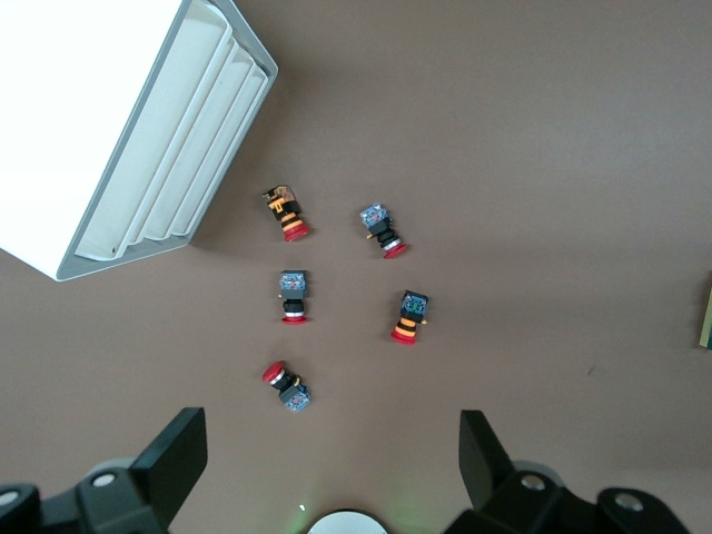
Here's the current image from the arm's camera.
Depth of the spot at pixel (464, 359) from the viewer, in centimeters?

66.9 centimeters

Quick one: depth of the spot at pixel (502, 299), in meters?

0.651 meters

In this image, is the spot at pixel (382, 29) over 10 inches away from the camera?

yes

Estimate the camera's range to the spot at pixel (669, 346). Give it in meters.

0.663 meters

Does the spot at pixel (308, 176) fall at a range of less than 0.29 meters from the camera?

no

